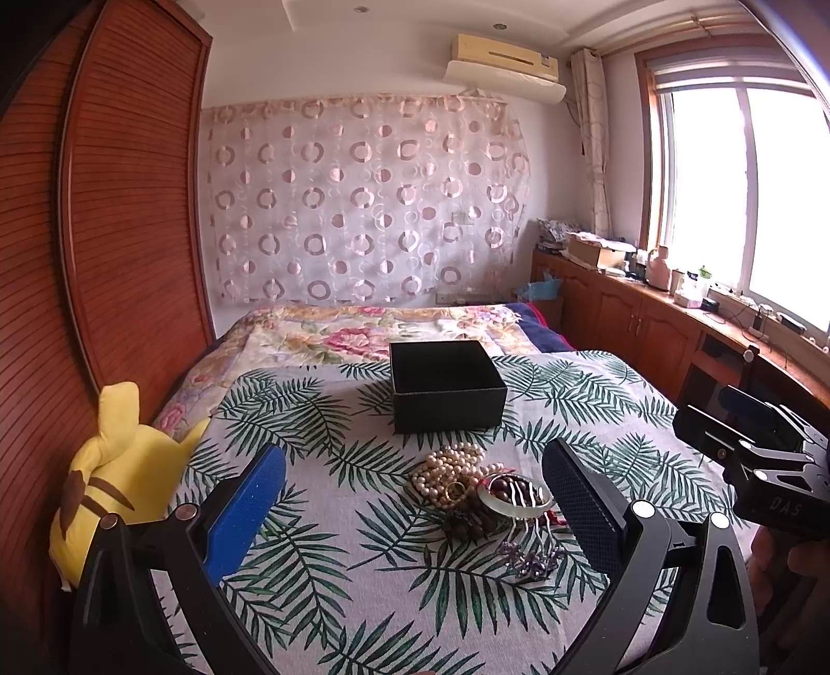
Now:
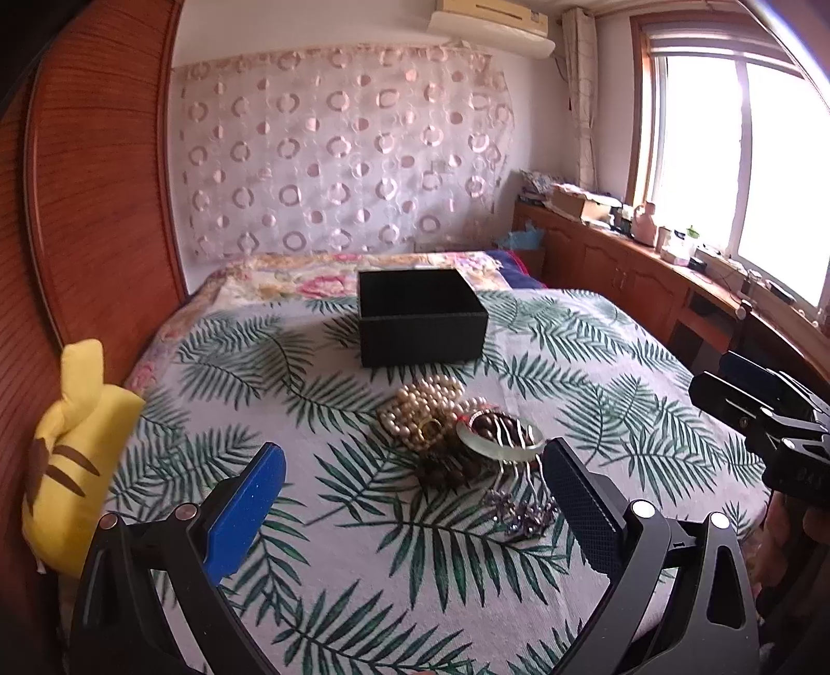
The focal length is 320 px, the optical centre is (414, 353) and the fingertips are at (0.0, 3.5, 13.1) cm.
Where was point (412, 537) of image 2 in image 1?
[438, 579]
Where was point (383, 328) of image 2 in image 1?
[414, 401]
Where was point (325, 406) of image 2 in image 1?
[363, 468]
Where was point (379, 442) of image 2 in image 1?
[412, 501]
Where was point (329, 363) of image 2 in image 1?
[365, 429]
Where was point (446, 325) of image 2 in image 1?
[470, 398]
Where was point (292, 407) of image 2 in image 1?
[334, 468]
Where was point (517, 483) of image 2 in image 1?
[527, 536]
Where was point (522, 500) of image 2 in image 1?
[531, 550]
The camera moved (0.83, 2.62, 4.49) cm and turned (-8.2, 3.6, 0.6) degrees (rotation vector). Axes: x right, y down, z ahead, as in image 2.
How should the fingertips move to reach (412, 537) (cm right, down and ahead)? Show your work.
Same point in image 1: (438, 579)
Lens distortion: too large to triangulate
Depth ≈ 18.0 cm
Right of the camera ≈ -0.1 cm
Down from the camera ≈ 11.8 cm
From the fingertips = (right, down, depth) - fingertips = (-0.1, 11.8, 18.0) - (0.0, 3.5, 13.1) = (-0.1, 8.3, 4.9) cm
Between the fingers? no
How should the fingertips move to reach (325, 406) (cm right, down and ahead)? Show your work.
Same point in image 1: (363, 468)
Lens distortion: small
Without the rotation = (363, 468) rotated by (8.2, -3.6, -0.6) degrees = (346, 420)
Disparity in x = 346 - 325 = 21 px
Pixels from centre = 346 - 414 = -68 px
Depth = (focal length * move right - pixels from centre * move ahead) / disparity = (320 * 0.83 - (-68) * 4.49) / 21 = (265.6 - (-305.32)) / 21 = 570.92 / 21 = 27.2 cm
Right of the camera ≈ -7.8 cm
Down from the camera ≈ 4.7 cm
From the fingertips = (right, down, depth) - fingertips = (-7.8, 4.7, 27.2) - (0.0, 3.5, 13.1) = (-7.8, 1.2, 14.1) cm
Between the fingers? no
